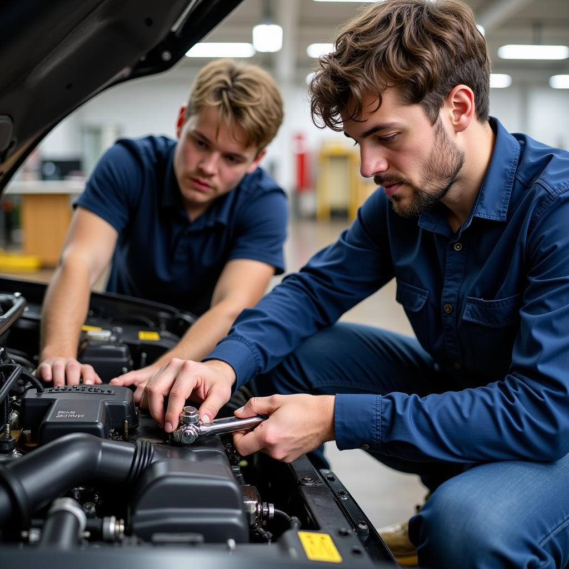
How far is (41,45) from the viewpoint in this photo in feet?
3.60

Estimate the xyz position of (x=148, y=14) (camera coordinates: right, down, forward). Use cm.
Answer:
(-27, -53, 127)

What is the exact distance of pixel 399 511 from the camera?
2.01 meters

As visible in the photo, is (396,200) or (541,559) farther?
(396,200)

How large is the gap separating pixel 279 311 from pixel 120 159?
864mm

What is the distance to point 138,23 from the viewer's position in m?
1.29

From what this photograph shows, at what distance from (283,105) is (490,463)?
51.2 inches

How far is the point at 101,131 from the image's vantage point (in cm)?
1420

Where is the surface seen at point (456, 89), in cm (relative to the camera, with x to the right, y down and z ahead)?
(32, -36, 118)

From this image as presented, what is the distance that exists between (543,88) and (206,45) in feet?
27.2

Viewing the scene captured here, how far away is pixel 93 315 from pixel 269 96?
0.81 meters

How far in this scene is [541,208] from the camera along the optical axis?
1.13m

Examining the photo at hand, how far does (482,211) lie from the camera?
1.23 metres

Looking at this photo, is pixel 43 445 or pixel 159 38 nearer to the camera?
pixel 43 445

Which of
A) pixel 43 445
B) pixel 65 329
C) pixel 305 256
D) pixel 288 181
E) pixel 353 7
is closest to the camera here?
pixel 43 445

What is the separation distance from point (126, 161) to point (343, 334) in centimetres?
93

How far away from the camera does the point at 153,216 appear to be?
79.7 inches

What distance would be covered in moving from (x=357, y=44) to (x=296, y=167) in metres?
13.5

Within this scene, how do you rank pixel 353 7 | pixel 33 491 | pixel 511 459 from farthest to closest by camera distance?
pixel 353 7
pixel 511 459
pixel 33 491

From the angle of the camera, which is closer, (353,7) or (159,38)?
(159,38)

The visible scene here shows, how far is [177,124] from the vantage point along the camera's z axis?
2.07 metres

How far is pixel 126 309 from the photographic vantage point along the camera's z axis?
1.86 metres

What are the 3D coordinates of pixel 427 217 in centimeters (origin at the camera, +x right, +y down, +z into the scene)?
(30, -14, 133)
